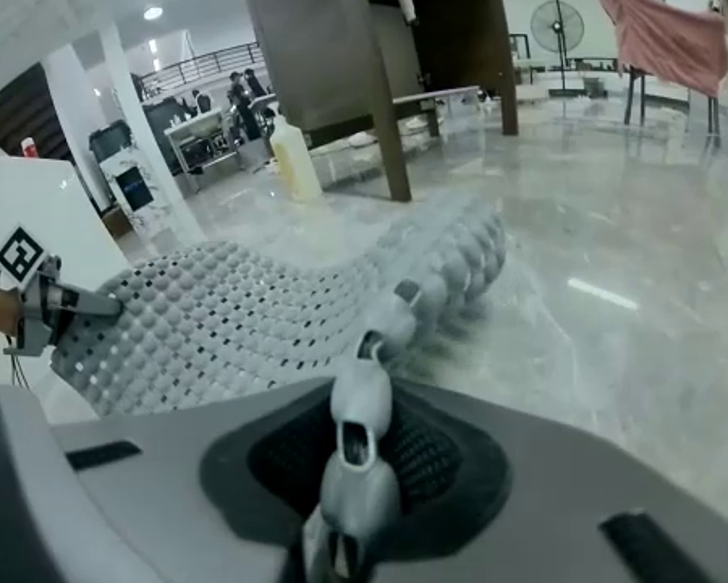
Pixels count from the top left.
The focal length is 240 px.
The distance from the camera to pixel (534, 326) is 21.0 cm.
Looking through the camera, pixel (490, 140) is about 78.7 cm away.
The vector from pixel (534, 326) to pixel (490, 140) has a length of 91.9 cm.
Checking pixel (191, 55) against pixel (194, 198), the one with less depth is pixel (194, 198).
